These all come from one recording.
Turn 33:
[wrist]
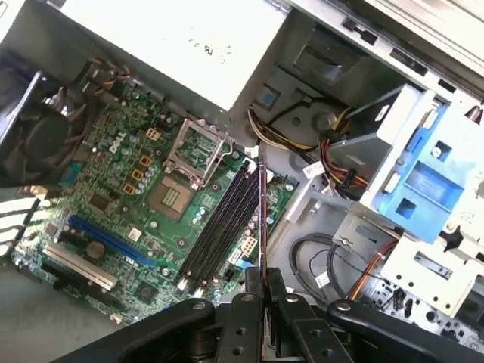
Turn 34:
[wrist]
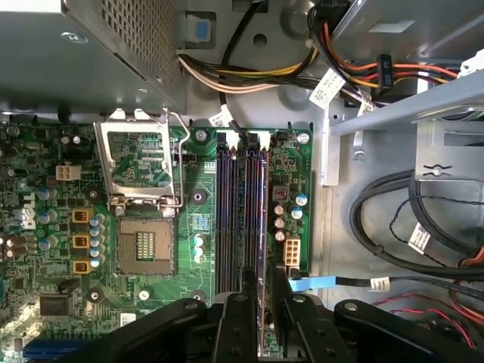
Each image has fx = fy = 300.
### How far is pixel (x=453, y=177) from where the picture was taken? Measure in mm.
172 mm

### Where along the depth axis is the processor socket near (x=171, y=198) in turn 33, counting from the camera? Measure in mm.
342 mm

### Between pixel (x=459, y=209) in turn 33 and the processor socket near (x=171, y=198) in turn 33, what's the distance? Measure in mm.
269 mm

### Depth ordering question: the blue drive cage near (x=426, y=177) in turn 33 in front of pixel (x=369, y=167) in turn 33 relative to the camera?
yes

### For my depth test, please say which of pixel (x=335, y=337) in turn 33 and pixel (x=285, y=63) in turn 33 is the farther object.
pixel (x=285, y=63) in turn 33

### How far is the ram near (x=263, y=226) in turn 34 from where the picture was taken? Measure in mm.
200 mm

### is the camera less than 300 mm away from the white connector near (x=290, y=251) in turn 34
yes

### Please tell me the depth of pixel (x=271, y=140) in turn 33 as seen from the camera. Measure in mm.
342 mm

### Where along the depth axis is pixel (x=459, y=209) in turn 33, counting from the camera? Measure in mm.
201 mm

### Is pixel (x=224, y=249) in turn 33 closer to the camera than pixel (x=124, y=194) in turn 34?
no

